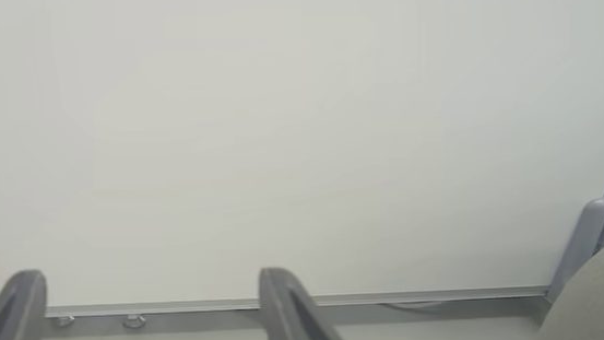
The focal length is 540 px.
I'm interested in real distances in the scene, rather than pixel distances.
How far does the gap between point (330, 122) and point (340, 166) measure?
0.068m

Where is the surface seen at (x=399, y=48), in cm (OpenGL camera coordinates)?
(10.8, 14.2, -69.6)

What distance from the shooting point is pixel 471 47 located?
72.7 centimetres

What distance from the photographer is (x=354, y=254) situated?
828 mm

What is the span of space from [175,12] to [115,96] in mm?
117

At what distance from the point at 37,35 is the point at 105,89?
0.312 feet

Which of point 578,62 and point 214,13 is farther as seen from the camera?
point 578,62

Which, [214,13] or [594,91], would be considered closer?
[214,13]

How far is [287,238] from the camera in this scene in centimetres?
77.8

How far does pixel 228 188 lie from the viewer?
0.709 m

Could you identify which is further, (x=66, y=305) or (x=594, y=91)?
(x=594, y=91)

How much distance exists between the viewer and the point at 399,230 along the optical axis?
2.732 feet

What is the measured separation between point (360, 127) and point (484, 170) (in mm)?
204

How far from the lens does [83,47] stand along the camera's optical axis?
566mm

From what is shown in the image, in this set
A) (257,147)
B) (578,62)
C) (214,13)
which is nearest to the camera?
(214,13)

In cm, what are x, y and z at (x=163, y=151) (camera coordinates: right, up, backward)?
(-17.2, 2.4, -65.5)

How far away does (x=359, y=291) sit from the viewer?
2.850 ft

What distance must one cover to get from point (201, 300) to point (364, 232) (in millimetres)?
256

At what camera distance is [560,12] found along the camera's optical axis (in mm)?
745

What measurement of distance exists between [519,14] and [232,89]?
352 millimetres

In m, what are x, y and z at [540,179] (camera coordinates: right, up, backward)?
(0.326, -0.017, -0.863)

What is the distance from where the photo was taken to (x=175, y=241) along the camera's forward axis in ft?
2.365

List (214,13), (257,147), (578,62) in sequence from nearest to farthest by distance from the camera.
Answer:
(214,13), (257,147), (578,62)
